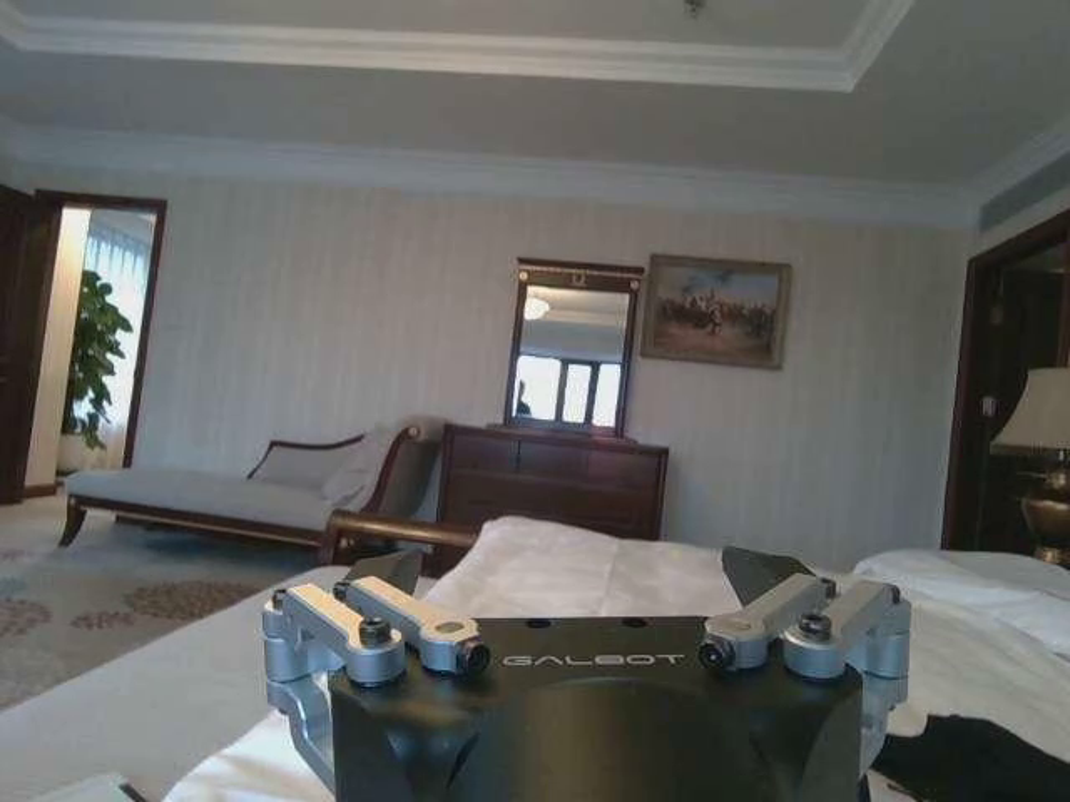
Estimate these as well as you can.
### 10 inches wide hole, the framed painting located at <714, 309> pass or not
no

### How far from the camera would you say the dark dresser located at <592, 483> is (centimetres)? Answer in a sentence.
The camera is separated from the dark dresser located at <592, 483> by 332 centimetres.

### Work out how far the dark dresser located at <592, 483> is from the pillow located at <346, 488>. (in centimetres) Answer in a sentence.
The Euclidean distance from the dark dresser located at <592, 483> to the pillow located at <346, 488> measures 125 centimetres.

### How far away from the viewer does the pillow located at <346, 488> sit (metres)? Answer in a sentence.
From the viewpoint of this photo, the pillow located at <346, 488> is 3.36 metres away.

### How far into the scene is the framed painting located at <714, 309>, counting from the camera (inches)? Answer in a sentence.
The framed painting located at <714, 309> has a depth from the camera of 147 inches.

